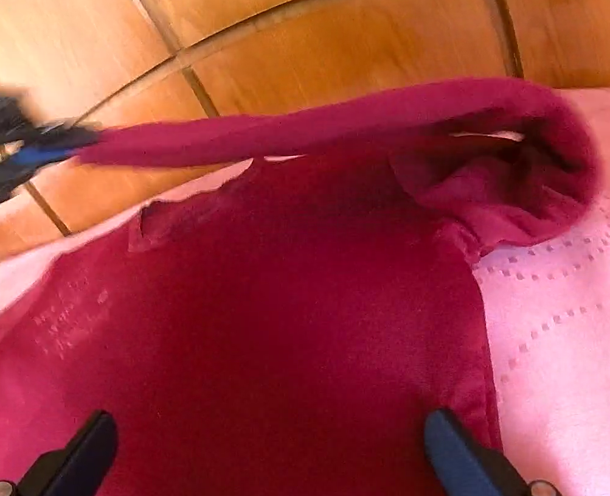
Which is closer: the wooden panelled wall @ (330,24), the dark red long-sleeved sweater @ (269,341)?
dark red long-sleeved sweater
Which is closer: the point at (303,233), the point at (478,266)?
point at (478,266)
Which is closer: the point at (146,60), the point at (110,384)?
point at (110,384)
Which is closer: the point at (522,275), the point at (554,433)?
point at (554,433)
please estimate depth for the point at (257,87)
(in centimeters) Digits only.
41.2
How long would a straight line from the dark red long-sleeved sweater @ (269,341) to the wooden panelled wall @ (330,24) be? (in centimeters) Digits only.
35.0
